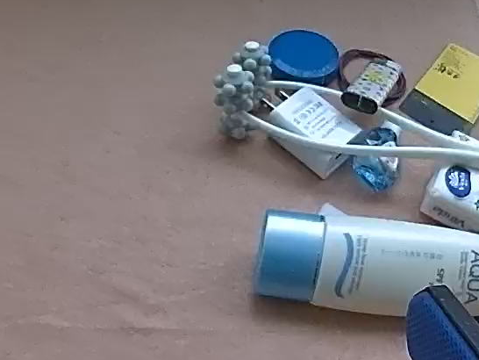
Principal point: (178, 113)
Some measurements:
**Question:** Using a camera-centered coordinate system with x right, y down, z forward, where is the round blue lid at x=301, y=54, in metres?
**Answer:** (0.078, -0.047, 0.358)

